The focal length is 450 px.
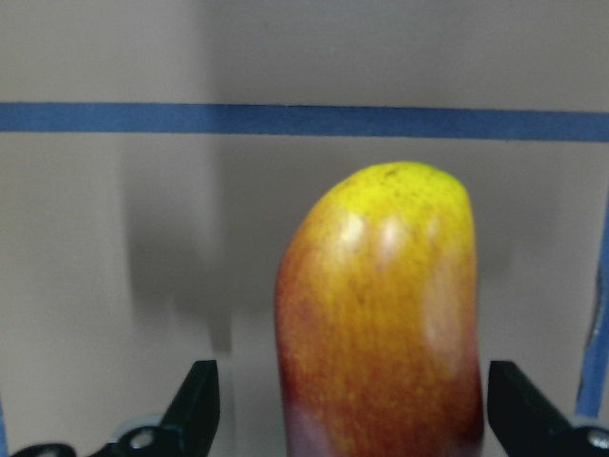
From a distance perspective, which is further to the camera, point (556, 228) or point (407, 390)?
point (556, 228)

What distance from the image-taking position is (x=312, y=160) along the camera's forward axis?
174 mm

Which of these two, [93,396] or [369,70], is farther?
[93,396]

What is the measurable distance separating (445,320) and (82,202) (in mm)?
144

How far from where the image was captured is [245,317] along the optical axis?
189 mm

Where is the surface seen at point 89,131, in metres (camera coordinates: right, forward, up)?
(-0.085, 0.170, 0.036)

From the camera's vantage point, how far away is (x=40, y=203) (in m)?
0.18

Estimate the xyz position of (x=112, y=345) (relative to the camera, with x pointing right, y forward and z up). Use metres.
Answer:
(-0.086, 0.193, -0.051)

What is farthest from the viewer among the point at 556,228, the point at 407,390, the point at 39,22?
the point at 556,228

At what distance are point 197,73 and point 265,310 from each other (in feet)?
0.32

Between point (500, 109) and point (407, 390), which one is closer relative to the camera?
point (407, 390)

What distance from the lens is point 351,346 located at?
5.08 inches

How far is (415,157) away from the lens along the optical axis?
0.17 m

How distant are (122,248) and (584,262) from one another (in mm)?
191

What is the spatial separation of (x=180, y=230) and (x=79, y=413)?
0.327 feet

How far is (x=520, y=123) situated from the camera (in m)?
0.17

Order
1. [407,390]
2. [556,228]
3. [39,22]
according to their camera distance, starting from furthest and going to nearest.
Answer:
[556,228] → [39,22] → [407,390]

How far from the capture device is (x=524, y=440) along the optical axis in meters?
0.11

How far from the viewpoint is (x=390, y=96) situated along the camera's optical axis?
6.62 inches

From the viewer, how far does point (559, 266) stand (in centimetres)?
18.5

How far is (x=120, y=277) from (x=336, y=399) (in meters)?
0.11

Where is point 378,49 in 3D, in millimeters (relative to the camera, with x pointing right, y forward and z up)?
(24, 165, 66)

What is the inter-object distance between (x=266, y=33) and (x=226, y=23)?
0.01 m
